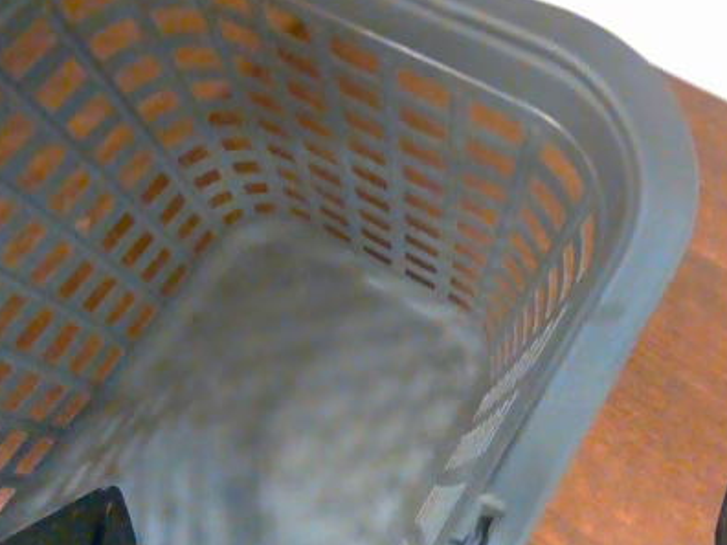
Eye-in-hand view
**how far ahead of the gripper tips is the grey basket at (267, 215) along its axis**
approx. 378 millimetres

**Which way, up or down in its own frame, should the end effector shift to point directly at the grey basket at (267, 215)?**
down

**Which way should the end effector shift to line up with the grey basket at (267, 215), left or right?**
left

